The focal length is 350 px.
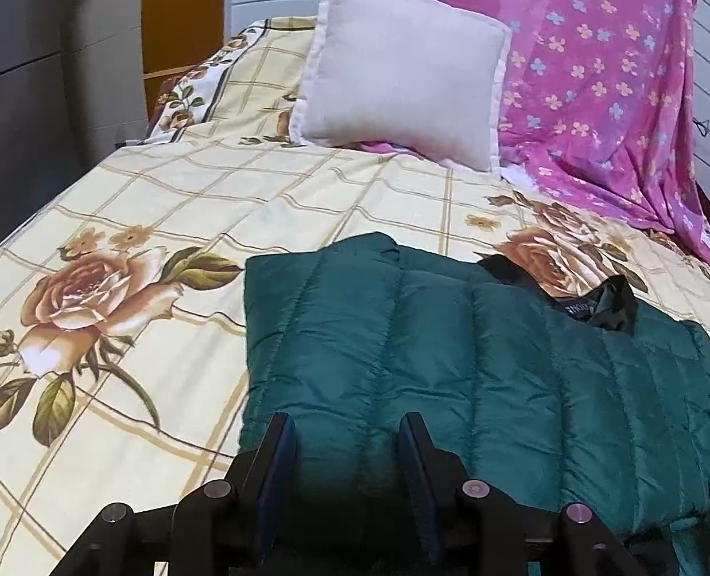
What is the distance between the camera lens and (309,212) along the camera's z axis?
15.03 inches

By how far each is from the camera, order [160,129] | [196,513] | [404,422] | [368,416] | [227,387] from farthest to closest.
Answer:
1. [160,129]
2. [227,387]
3. [368,416]
4. [404,422]
5. [196,513]

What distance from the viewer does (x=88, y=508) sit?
127 millimetres

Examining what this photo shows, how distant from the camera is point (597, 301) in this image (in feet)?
0.94

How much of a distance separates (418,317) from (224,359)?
132mm

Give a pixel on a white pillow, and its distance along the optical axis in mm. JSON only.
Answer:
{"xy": [406, 68], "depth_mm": 556}

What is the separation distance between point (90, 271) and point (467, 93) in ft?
2.21

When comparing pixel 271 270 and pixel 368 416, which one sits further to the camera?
pixel 271 270

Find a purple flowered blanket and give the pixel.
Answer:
(607, 62)

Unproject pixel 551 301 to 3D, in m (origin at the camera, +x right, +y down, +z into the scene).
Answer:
(0.158, 0.007, 0.253)

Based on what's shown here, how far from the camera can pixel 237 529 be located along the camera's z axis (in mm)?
62

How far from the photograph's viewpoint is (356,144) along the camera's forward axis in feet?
2.08

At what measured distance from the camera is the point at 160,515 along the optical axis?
64mm

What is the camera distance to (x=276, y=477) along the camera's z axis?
0.09 metres

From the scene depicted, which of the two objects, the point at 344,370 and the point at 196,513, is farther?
the point at 344,370

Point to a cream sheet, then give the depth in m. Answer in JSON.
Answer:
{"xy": [119, 234], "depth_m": 0.337}

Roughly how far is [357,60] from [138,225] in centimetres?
47.3

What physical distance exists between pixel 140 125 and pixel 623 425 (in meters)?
1.54

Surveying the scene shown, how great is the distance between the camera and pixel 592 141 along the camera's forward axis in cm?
69.9

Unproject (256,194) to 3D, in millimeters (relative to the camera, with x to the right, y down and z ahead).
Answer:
(-120, -119, 418)
